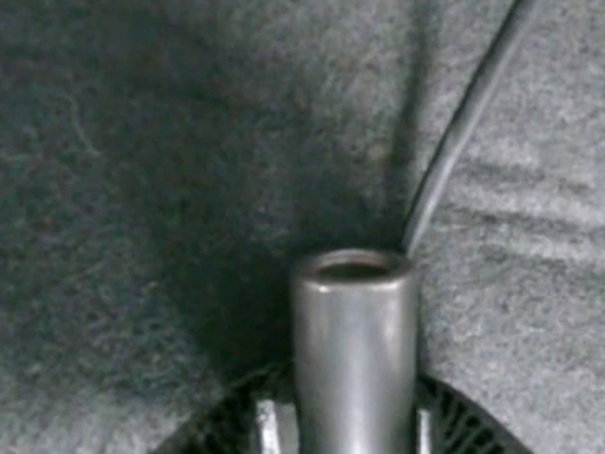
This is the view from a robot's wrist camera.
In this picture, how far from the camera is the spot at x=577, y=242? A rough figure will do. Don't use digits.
One hundred twenty-eight millimetres.
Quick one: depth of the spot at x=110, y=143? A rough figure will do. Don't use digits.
One hundred twenty-three millimetres.
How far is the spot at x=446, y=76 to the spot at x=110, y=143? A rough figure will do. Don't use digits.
Fifty-five millimetres.
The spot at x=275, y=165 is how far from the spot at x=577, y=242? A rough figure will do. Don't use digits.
Fifty-four millimetres.
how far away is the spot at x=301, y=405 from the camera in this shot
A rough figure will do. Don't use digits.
One hundred fourteen millimetres.
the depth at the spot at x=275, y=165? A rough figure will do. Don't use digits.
One hundred twenty-four millimetres.
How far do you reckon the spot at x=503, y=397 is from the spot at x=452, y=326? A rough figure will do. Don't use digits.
Seventeen millimetres.
